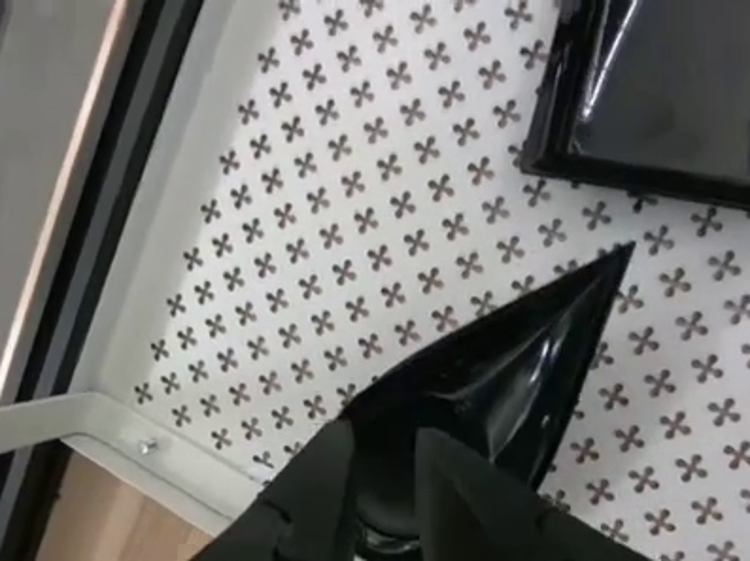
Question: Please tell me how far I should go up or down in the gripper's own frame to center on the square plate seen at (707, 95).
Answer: The gripper's vertical error to the square plate seen at (707, 95), expressed in its own frame, is 2.4 in up.

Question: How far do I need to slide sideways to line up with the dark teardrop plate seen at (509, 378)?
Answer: To be in line with the dark teardrop plate seen at (509, 378), the fingertips should slide 1.2 in right.

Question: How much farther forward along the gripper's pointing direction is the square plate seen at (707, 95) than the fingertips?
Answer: The gripper's remaining advance to be level with the square plate seen at (707, 95) is 2.1 in.

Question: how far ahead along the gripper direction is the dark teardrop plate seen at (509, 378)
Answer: The approach depth from the fingertips to the dark teardrop plate seen at (509, 378) is about 1.4 in.

